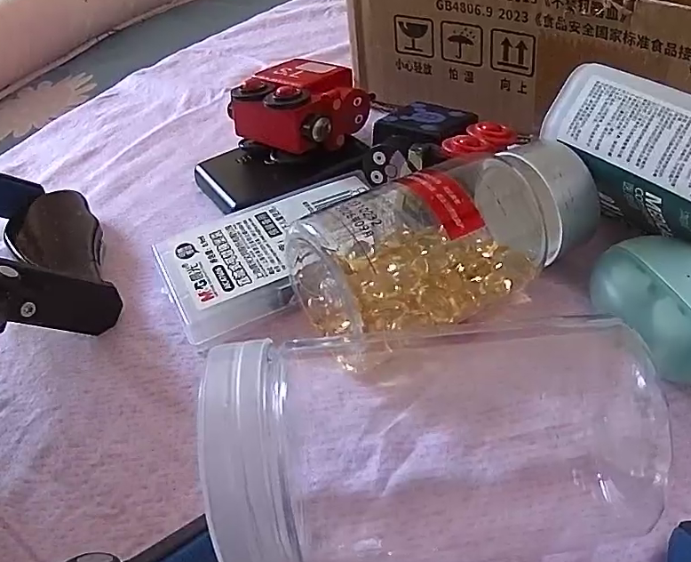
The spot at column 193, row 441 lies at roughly 178 mm from the camera.
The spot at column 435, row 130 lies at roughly 240 mm from the camera.
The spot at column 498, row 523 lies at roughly 113 mm from the camera.
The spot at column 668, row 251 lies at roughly 188 mm from the camera.
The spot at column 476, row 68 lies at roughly 279 mm from the camera.
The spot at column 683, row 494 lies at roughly 145 mm from the camera.
